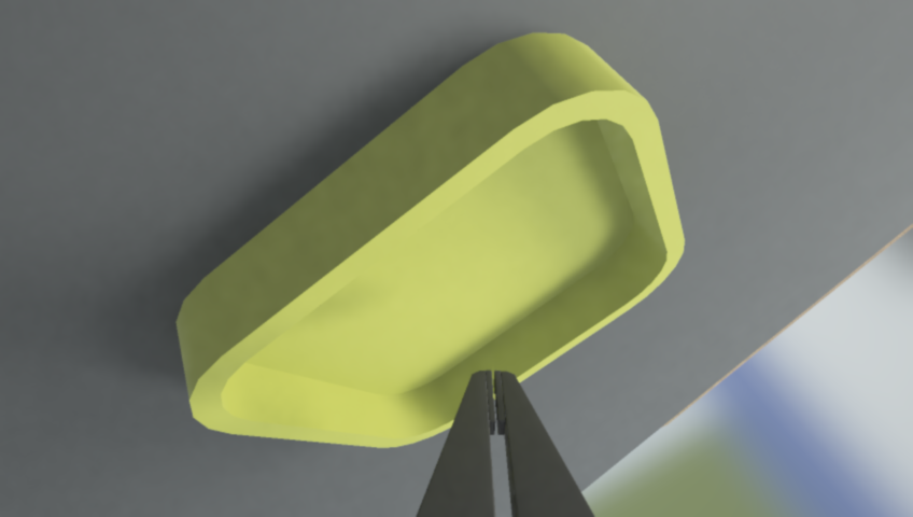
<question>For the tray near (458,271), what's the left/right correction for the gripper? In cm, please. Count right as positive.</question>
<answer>-0.9</answer>
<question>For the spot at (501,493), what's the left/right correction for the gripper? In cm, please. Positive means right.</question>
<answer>+3.0</answer>
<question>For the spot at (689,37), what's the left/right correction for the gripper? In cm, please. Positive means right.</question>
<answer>+4.5</answer>
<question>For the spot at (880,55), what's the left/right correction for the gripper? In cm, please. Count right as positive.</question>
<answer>+12.5</answer>
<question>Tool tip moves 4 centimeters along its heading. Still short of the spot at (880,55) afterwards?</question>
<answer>yes</answer>
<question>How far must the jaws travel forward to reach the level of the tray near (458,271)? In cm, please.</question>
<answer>2.6</answer>
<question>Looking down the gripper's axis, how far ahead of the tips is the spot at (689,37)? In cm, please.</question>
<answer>3.0</answer>
